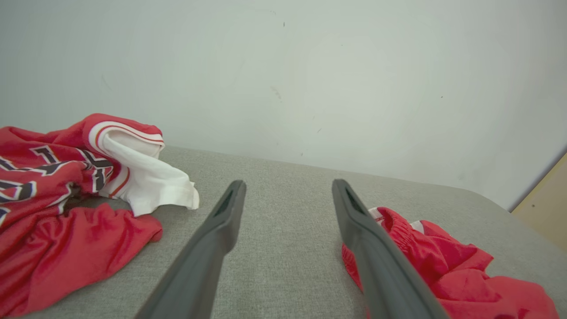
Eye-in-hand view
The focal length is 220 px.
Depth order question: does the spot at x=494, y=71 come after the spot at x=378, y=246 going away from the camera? Yep.
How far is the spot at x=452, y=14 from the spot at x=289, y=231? Best guess: 81.6 centimeters.
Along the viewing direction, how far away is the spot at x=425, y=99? It's roughly 72.4 centimeters from the lens.
